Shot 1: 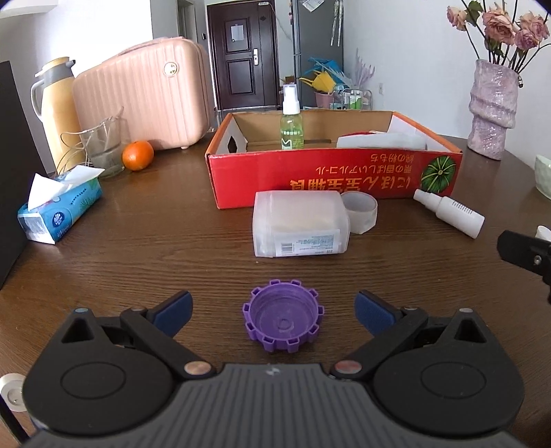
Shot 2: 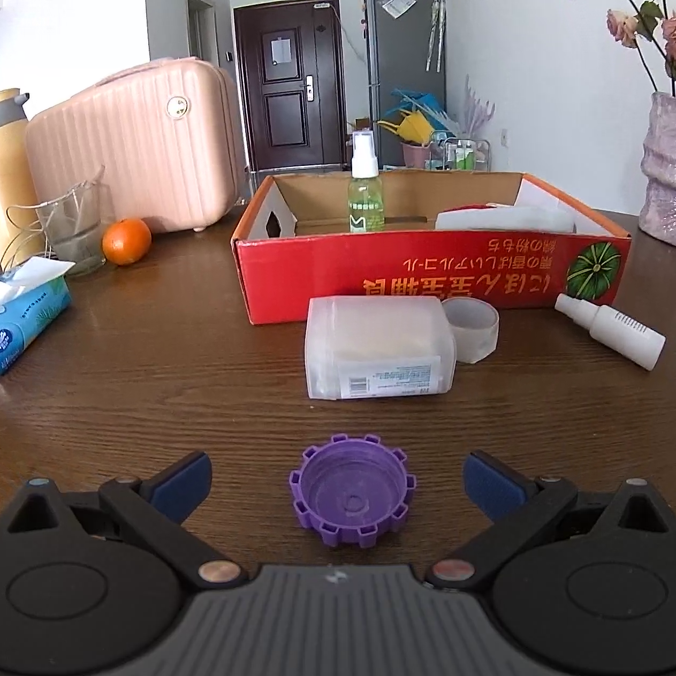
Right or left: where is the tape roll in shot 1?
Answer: right
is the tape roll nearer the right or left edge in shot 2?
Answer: right
